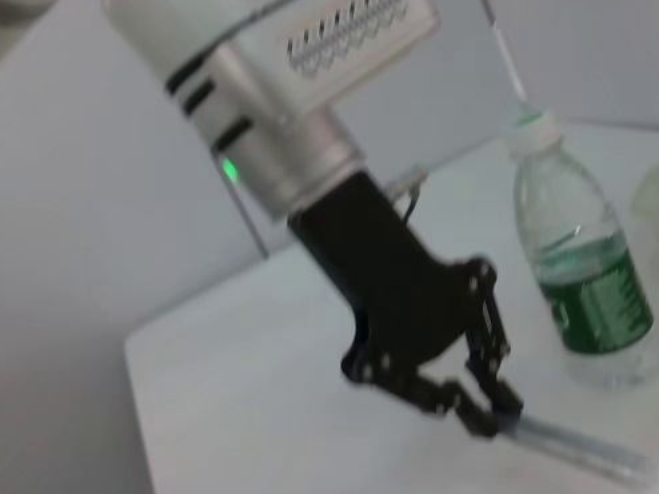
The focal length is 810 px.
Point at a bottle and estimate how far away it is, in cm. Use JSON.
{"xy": [568, 228], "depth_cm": 46.3}
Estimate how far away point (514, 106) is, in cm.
109.7
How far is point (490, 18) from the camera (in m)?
1.06
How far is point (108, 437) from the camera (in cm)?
95.6
